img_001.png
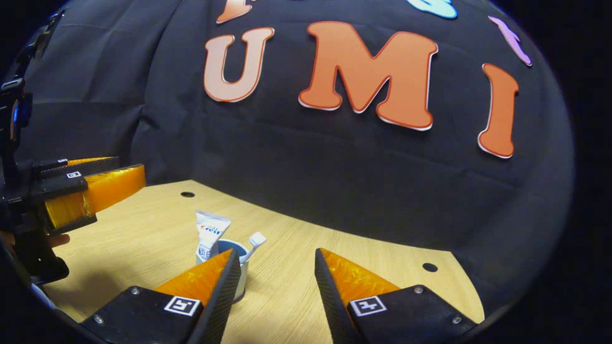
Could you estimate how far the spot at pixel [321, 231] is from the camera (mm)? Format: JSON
{"value_mm": 590}
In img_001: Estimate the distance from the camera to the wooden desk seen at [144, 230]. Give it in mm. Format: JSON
{"value_mm": 359}
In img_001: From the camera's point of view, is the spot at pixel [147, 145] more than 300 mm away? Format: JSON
{"value": true}
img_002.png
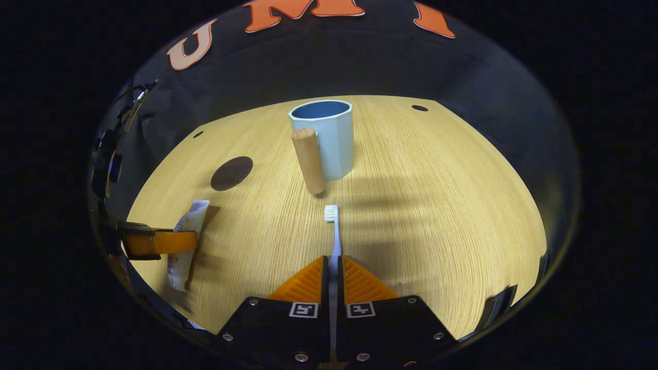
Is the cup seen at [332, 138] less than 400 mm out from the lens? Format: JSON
{"value": true}
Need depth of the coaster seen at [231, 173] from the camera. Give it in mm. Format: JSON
{"value_mm": 263}
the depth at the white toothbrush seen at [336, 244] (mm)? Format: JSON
{"value_mm": 153}
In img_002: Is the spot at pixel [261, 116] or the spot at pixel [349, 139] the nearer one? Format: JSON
{"value": "spot at pixel [349, 139]"}
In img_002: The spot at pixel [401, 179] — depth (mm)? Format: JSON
{"value_mm": 215}
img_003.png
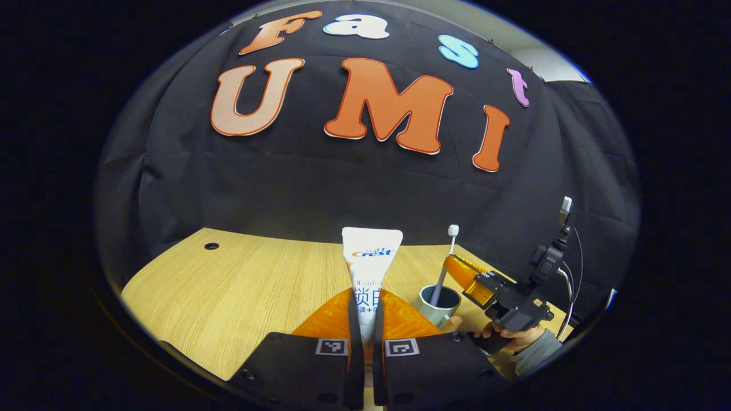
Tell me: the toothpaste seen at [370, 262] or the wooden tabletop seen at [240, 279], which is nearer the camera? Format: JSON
{"value": "toothpaste"}
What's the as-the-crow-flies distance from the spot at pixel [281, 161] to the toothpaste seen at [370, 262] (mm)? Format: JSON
{"value_mm": 481}
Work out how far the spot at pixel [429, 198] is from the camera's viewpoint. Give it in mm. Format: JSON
{"value_mm": 640}
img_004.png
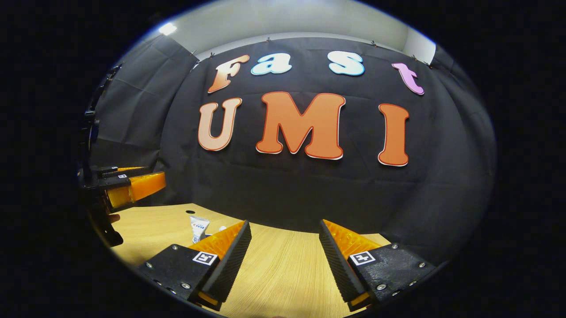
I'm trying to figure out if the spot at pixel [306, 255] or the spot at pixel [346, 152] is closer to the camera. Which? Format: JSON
{"value": "spot at pixel [306, 255]"}
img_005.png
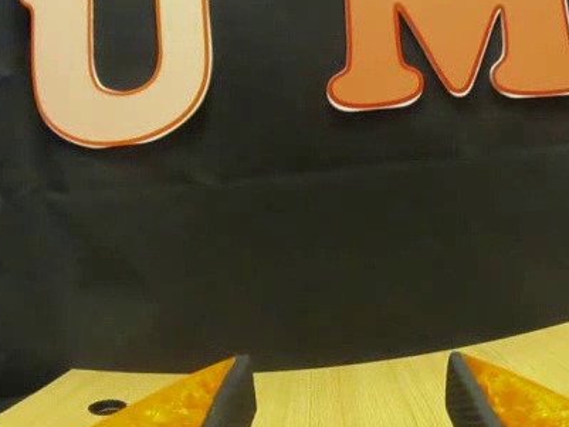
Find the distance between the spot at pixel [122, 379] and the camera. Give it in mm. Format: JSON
{"value_mm": 641}
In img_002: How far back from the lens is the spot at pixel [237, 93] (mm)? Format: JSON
{"value_mm": 448}
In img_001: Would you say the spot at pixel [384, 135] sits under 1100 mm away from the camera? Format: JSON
{"value": true}
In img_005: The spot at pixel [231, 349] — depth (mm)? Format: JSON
{"value_mm": 633}
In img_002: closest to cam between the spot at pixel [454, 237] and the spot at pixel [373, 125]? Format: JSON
{"value": "spot at pixel [454, 237]"}
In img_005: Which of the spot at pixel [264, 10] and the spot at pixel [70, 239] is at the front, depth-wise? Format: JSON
{"value": "spot at pixel [264, 10]"}
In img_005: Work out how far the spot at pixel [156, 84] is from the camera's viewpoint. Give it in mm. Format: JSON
{"value_mm": 533}
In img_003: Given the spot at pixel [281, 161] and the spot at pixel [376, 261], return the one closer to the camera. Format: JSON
{"value": "spot at pixel [376, 261]"}
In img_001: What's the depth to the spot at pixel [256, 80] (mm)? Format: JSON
{"value_mm": 619}
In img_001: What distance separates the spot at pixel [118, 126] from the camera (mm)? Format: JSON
{"value_mm": 633}
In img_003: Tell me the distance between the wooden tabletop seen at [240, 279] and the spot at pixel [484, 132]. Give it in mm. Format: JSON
{"value_mm": 952}
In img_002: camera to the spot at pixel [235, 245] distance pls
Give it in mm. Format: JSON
{"value_mm": 168}
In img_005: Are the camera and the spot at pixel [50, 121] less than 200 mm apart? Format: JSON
{"value": false}
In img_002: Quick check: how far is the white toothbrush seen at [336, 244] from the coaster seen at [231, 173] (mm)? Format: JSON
{"value_mm": 237}
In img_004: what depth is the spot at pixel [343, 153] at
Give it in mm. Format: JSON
{"value_mm": 457}
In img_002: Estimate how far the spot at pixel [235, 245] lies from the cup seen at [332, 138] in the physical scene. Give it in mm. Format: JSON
{"value_mm": 185}
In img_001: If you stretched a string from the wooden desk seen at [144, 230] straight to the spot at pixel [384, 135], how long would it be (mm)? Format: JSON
{"value_mm": 682}
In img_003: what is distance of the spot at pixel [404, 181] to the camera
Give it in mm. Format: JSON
{"value_mm": 589}
